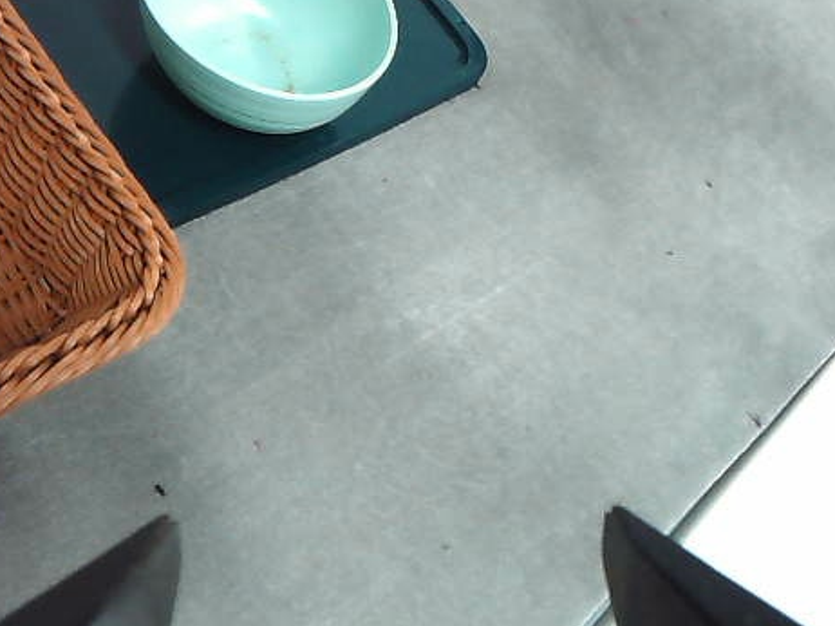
<question>Answer right or left: which side of the gripper is the bowl at column 270, row 18 on in the image?</question>
<answer>left</answer>
<question>Suppose the gripper extends 22 in forward. Do the fingertips end up beyond the point level with the bowl at column 270, row 18?</question>
<answer>Yes</answer>
<question>In the image, which vertical direction moves the gripper away from the bowl at column 270, row 18?</question>
<answer>down</answer>
